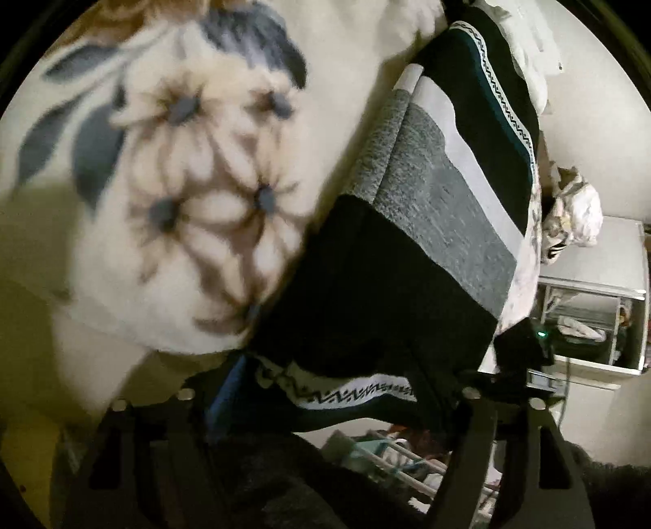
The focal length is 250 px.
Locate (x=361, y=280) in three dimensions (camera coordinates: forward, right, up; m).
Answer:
(0.126, 0.018, -0.002)

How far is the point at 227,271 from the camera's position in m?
0.103

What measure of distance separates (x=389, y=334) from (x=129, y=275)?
0.138m

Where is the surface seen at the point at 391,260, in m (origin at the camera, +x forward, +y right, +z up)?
(0.131, 0.035, 0.008)

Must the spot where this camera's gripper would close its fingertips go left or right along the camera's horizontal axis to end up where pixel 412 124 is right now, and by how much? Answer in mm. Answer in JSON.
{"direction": "right", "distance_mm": 50}

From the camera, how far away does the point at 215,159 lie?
0.087 metres

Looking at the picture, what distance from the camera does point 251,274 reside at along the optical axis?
10.9cm

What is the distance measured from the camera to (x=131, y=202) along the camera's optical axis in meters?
0.071

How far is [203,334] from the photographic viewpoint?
0.108m

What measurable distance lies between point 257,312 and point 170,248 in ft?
0.171

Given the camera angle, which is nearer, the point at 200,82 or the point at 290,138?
the point at 200,82

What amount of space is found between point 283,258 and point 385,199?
6.0 centimetres

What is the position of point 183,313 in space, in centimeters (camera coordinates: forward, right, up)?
(10.0, -6.6, -1.7)

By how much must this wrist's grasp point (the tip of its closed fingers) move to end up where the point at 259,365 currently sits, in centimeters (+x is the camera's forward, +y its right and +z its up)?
(-1.8, -3.3, -0.9)

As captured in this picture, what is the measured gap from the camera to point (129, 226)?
0.241ft

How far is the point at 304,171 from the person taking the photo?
0.113 m

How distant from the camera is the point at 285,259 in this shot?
4.61 inches

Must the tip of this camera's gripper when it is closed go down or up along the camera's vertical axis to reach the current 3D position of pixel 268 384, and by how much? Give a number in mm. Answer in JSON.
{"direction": "down", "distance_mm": 20}

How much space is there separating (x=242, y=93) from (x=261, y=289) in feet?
0.307

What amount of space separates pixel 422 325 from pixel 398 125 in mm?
125

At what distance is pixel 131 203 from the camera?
0.234 feet

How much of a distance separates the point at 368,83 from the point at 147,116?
129 millimetres

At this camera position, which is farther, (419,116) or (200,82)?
(419,116)

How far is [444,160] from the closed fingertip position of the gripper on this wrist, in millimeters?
137
